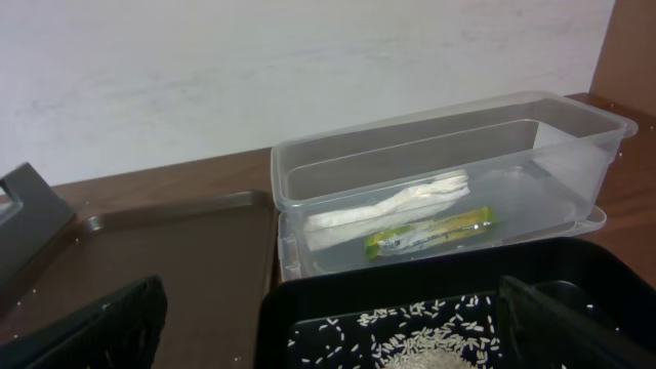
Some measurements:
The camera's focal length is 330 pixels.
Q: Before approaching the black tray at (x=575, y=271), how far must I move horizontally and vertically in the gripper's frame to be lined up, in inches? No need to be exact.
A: right: 8 in, down: 4 in
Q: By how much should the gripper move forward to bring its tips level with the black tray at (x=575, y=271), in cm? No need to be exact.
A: 14 cm
